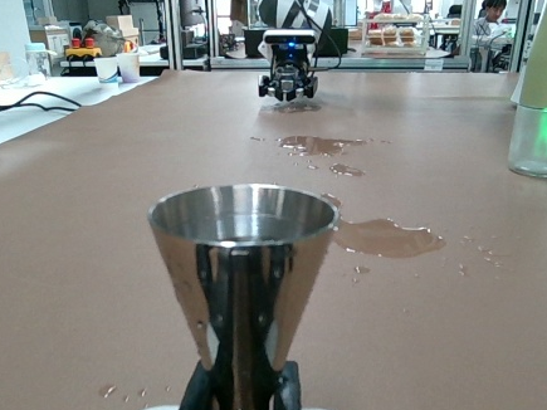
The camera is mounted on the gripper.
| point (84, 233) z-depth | 46cm |
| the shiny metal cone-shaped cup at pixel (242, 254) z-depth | 10cm |
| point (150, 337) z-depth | 31cm |
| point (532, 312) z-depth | 33cm |
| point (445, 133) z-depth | 83cm |
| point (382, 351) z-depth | 29cm |
